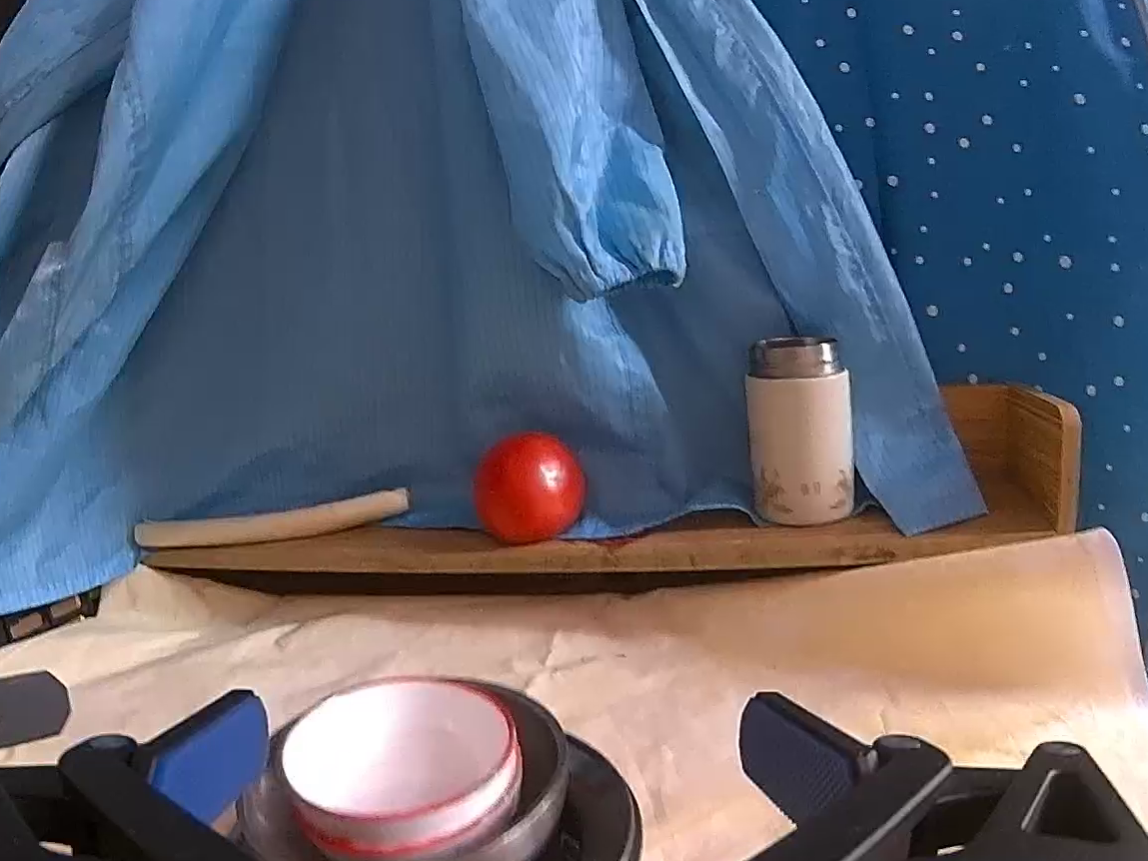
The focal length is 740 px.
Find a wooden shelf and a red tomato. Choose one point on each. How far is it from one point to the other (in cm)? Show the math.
Wooden shelf: at (694, 549), depth ≈ 42.3 cm
Red tomato: at (530, 486), depth ≈ 45.4 cm
Offset across the image ≈ 10.3 cm
Depth offset = 45.4 - 42.3 = 3.1 cm
Distance = √(offset across the image² + depth offset²) = √(10.3² + 3.1²) = 10.8 cm
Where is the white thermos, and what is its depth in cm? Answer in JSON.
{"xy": [799, 434], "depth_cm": 40.7}
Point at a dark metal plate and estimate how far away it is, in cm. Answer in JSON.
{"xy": [609, 809], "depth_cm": 26.1}
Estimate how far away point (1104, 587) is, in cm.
28.5
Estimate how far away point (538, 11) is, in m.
0.344
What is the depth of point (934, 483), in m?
0.398
